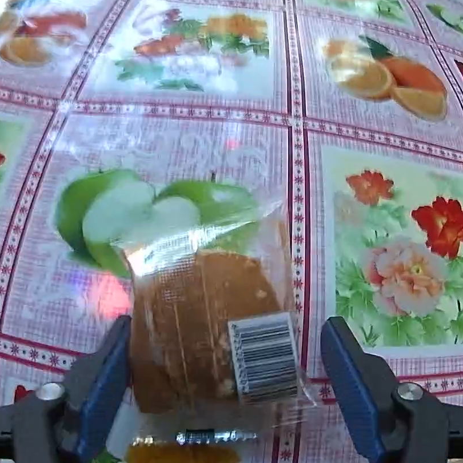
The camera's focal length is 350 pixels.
[request] how far away is the bread pack seen at (x=207, y=318) from the camera in this shot
[mm] Digits only.
[reply] 101
[request] how far away is the barcode label seen at (x=267, y=355) from the camera in this shot
[mm] Digits only.
[reply] 99
[request] Edge to edge, how wide is the barcode label seen at (x=267, y=355)? [mm] Digits only.
[reply] 19
